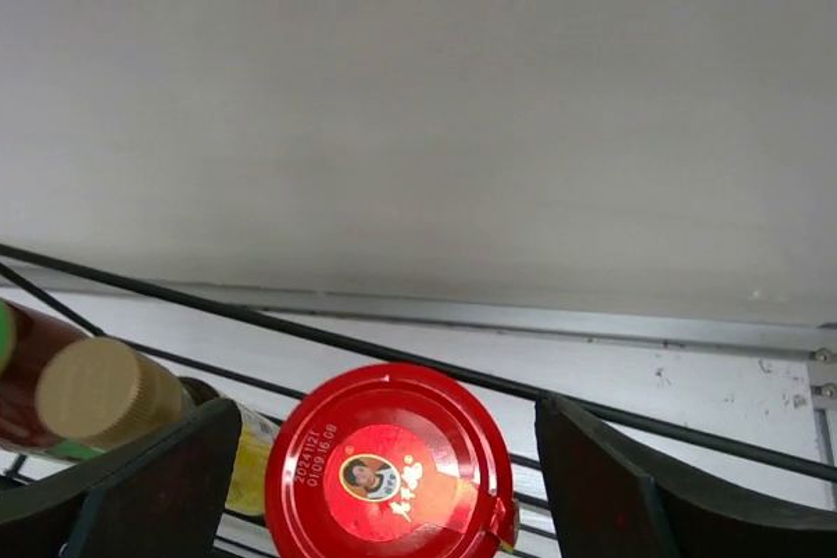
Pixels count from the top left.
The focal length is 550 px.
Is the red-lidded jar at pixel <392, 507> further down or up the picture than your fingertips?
Down.

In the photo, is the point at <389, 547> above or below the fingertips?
Below.

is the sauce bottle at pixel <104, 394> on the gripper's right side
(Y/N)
N.

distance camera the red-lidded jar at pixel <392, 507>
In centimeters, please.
14 centimeters.

